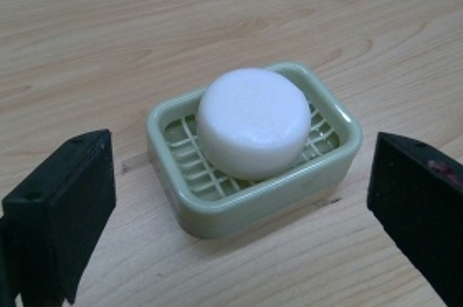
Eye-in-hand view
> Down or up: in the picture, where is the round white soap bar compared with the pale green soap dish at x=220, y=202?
up
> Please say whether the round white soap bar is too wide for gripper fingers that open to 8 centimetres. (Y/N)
N
